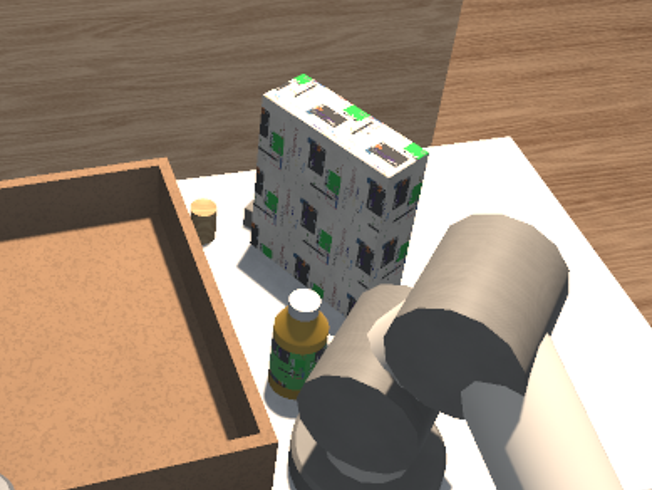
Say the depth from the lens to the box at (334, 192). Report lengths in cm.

About 106.1cm

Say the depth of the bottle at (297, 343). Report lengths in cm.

About 100.3cm

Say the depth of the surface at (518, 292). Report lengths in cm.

About 78.5cm

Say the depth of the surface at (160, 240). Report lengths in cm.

About 119.5cm

